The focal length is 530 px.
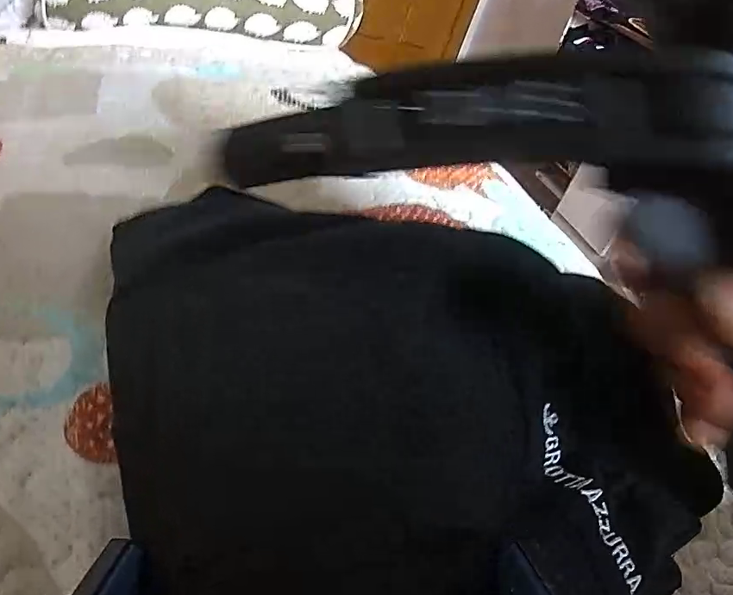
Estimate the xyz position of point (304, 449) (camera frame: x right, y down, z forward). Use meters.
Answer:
(-0.015, 0.036, 0.123)

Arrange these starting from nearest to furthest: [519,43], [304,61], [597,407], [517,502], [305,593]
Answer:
[305,593]
[517,502]
[597,407]
[304,61]
[519,43]

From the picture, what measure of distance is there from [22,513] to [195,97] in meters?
0.361

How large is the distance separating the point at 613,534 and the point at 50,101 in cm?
43.8

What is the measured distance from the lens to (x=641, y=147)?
0.255 ft

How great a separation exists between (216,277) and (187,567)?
0.313 feet

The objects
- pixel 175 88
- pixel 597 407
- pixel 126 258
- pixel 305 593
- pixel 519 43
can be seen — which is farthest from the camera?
pixel 519 43

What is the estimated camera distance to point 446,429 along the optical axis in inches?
5.14

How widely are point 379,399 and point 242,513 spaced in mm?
45

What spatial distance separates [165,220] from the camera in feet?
0.692

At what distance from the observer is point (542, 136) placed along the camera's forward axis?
0.084m

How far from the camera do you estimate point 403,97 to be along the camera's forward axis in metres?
0.092

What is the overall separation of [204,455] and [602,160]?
108mm

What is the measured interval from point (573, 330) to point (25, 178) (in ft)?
0.943

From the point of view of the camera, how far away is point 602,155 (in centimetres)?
8.1

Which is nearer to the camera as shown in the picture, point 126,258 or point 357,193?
point 126,258

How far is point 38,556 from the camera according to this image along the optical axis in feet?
0.376

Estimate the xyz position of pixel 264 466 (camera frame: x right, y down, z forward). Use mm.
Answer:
(-24, 40, 120)

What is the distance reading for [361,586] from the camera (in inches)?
4.03

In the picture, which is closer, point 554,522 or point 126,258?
point 554,522

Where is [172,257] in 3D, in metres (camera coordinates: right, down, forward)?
(-0.069, -0.016, 0.183)

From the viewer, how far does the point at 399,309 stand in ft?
0.515

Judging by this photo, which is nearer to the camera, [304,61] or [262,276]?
[262,276]
